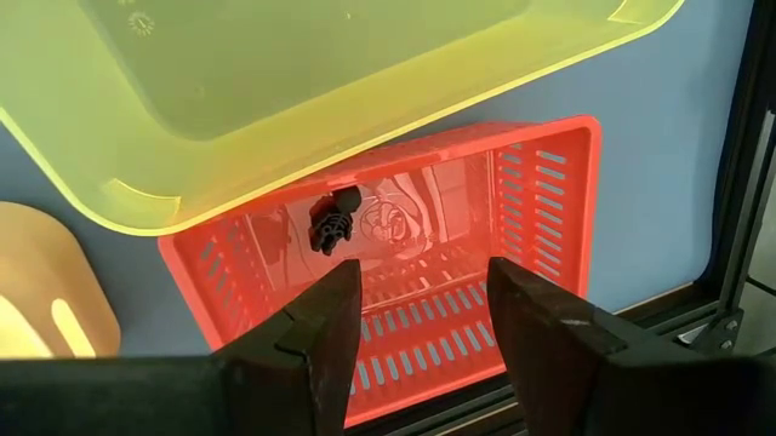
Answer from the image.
Question: Could the gripper sweep through the whole left half of the photo and hit the part of the red slotted tray at <534, 230>?
Answer: no

Question: Where would you grab the red slotted tray at <534, 230>, its right or left side, to pull it out toward the nearest side edge of the image?
Answer: right

